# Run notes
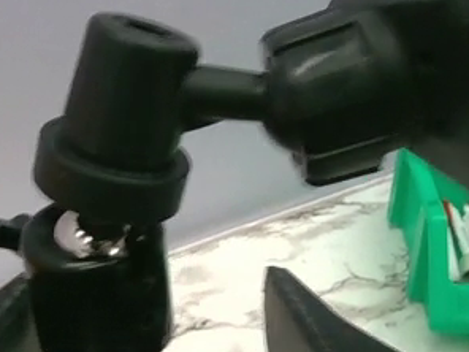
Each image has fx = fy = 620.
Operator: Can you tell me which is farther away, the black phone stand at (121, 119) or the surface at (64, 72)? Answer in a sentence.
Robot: Between the black phone stand at (121, 119) and the surface at (64, 72), the object deeper in the scene is the surface at (64, 72).
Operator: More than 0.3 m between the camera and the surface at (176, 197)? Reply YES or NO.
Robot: NO
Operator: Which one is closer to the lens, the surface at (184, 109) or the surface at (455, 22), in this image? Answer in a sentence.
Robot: In the depth comparison of the surface at (184, 109) and the surface at (455, 22), the closer one is the surface at (455, 22).
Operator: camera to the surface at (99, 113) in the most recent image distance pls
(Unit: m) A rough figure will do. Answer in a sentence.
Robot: The camera sees the surface at (99, 113) in the most recent image at a depth of 0.10 m.
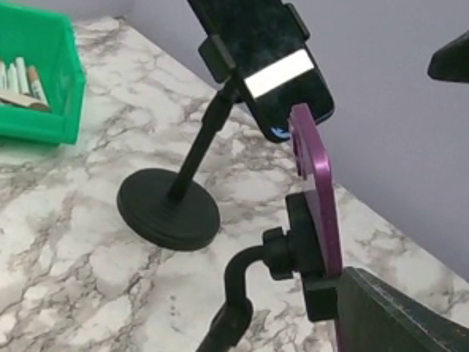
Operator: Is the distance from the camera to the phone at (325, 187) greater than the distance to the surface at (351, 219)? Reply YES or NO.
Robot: NO
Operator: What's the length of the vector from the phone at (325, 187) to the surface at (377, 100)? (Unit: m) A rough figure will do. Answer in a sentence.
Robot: distance from the phone at (325, 187) to the surface at (377, 100) is roughly 0.59 m
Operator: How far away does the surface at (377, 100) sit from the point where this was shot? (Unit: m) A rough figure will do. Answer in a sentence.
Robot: The z-distance from the camera to the surface at (377, 100) is 0.84 m.
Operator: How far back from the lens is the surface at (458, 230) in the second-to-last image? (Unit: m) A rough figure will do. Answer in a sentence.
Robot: The z-distance from the camera to the surface at (458, 230) in the second-to-last image is 0.48 m.
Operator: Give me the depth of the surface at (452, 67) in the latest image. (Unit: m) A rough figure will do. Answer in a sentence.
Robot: The camera sees the surface at (452, 67) in the latest image at a depth of 0.32 m.
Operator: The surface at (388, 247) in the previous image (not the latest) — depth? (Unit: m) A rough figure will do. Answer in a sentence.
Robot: The estimated depth of the surface at (388, 247) in the previous image (not the latest) from the camera is 0.48 m.
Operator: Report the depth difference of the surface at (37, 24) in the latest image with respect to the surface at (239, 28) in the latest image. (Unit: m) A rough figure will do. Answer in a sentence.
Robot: Along the optical axis, the surface at (37, 24) in the latest image is offset behind the surface at (239, 28) in the latest image by 0.21 m.
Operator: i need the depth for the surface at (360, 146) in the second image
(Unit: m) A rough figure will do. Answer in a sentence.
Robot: The surface at (360, 146) in the second image has a depth from the camera of 0.87 m.
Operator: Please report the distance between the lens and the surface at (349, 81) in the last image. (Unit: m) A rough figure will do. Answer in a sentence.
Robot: The surface at (349, 81) in the last image appears at a camera distance of 0.85 m.
